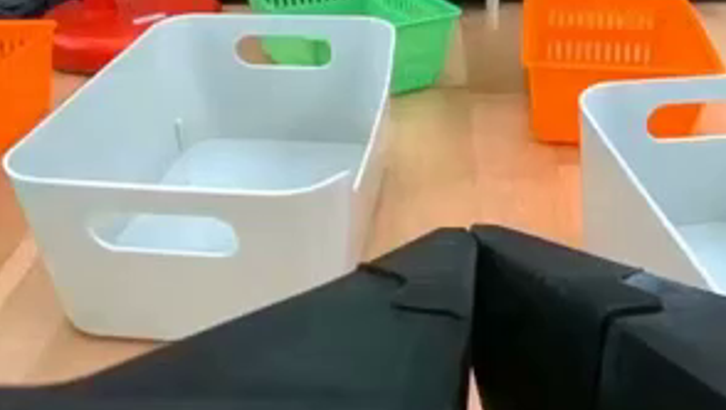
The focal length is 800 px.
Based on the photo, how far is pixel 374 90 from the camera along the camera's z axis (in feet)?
1.57

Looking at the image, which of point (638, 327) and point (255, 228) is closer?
point (638, 327)

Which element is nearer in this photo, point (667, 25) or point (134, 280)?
point (134, 280)

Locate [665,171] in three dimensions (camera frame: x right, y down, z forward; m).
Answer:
(0.151, -0.017, 0.392)

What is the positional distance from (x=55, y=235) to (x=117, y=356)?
59 millimetres

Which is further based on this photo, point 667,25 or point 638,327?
point 667,25

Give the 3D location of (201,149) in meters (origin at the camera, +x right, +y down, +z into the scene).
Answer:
(-0.099, -0.035, 0.497)

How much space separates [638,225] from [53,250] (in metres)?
0.23

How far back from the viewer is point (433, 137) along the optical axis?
0.51m

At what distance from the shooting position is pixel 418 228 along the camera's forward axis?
420 millimetres

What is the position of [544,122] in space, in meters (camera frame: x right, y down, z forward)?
(0.113, -0.052, 0.491)

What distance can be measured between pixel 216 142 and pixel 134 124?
8.0cm

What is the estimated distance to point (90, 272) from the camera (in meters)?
0.34

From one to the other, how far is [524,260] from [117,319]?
29.7cm

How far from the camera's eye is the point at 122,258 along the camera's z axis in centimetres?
32.7

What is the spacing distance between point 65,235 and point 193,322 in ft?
0.21

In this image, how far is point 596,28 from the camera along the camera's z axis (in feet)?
1.81

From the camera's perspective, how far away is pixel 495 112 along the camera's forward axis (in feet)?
1.77

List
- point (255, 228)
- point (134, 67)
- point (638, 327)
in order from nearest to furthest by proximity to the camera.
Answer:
point (638, 327), point (255, 228), point (134, 67)

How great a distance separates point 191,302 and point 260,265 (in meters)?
0.04

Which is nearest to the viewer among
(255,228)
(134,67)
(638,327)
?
(638,327)

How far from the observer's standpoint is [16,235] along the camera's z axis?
1.398 ft

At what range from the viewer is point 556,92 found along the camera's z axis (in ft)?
1.57
